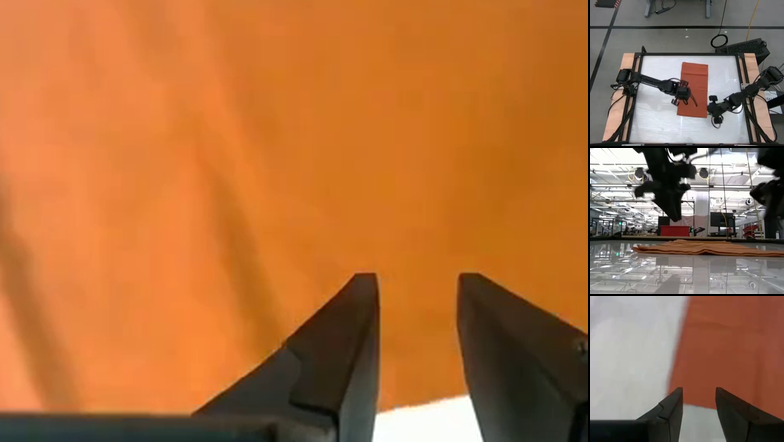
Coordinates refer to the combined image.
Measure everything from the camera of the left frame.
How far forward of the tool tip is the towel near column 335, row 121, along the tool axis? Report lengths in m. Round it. 0.09 m
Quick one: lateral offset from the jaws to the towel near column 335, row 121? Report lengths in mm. Left by 23 mm
